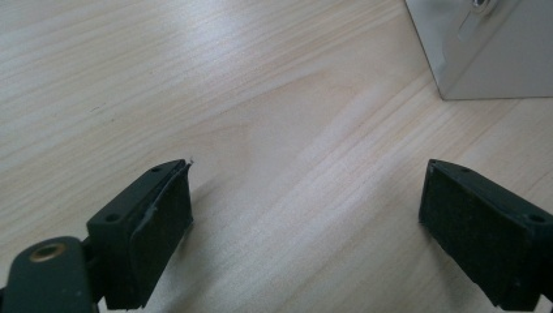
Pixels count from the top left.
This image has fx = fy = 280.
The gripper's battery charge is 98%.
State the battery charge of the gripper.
The gripper's battery charge is 98%.
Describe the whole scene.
Two dark gripper fingers reach in from the lower left and lower right over a pale surface with a diagonal wood grain. A grey, metal-looking object with a straight edge is partly visible in the top right corner. The space between the fingers is empty.
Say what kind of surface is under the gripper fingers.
A pale wood-grain surface
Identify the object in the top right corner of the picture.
Grey, metal-looking box-like object
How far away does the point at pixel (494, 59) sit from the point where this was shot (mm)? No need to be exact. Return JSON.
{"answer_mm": 119}
